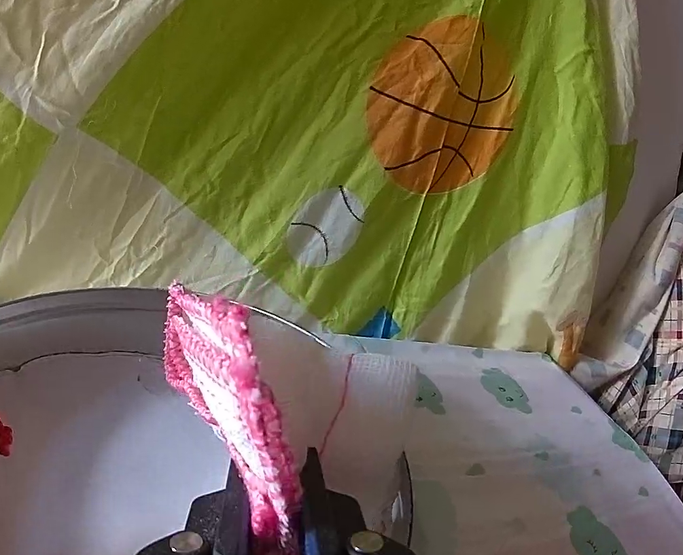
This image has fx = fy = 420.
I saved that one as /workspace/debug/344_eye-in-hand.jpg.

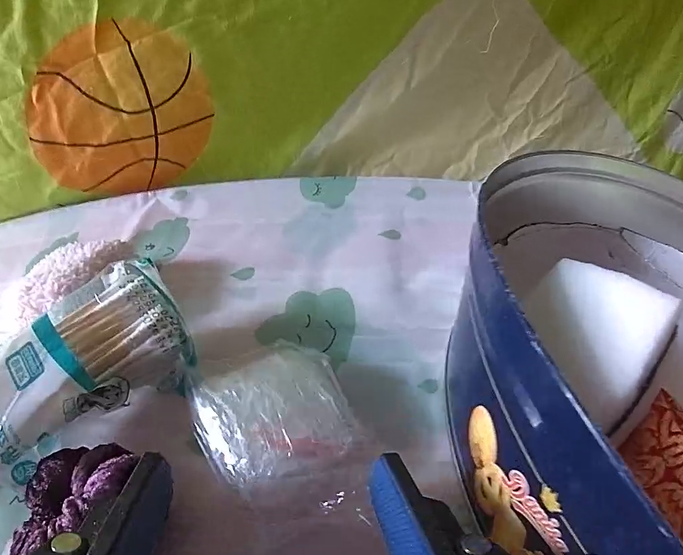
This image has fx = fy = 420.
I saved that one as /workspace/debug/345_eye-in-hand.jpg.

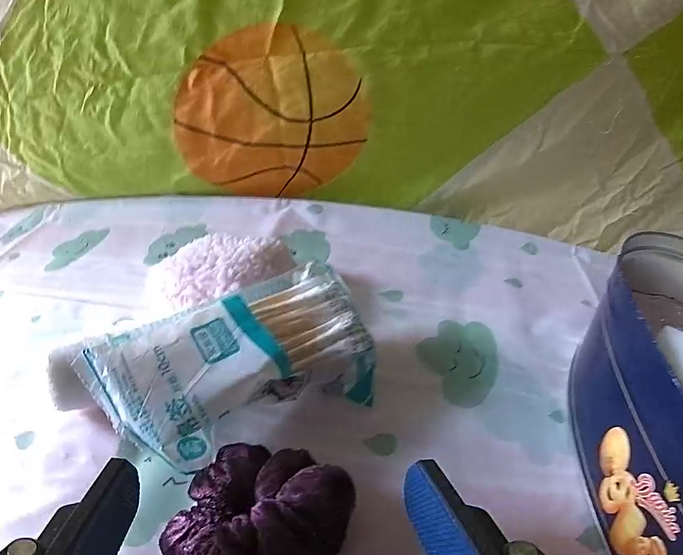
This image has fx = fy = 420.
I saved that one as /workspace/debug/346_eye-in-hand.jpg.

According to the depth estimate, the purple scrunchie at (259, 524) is 10.2 centimeters from the camera.
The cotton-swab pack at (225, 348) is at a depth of 14.5 centimeters.
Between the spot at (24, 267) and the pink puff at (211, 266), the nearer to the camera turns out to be the pink puff at (211, 266).
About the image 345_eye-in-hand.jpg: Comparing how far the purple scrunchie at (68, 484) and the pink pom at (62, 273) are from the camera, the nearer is the purple scrunchie.
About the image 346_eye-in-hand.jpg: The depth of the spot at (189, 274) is 20.0 centimeters.
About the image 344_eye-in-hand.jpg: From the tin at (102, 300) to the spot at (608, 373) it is 51.2 centimeters.
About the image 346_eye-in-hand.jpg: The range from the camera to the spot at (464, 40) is 23.9 centimeters.
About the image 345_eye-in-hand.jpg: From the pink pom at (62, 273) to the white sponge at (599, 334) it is 22.4 centimeters.
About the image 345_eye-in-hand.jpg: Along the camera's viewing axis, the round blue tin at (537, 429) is 8.5 centimeters out.
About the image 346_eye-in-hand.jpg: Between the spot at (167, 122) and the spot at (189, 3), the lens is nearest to the spot at (189, 3).
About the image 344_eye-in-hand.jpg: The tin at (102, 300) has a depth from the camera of 24.3 centimeters.
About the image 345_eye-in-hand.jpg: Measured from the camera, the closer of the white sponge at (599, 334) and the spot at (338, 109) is the white sponge at (599, 334).
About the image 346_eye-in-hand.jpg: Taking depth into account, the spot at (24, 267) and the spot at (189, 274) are 19.7 centimeters apart.
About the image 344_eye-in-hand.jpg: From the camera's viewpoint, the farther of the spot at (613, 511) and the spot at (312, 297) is the spot at (312, 297).
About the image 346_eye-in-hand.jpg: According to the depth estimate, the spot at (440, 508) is 8.8 centimeters from the camera.
